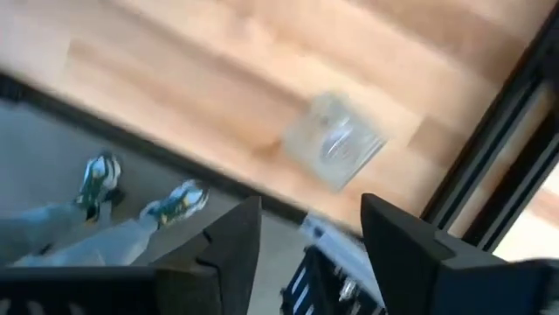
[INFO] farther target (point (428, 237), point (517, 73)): point (517, 73)
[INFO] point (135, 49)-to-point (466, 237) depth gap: 4.7 centimeters
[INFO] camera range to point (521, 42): 24.9 centimeters
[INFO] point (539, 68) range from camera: 23.8 centimeters
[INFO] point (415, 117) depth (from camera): 26.4 centimeters
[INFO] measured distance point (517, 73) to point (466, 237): 16.2 centimeters
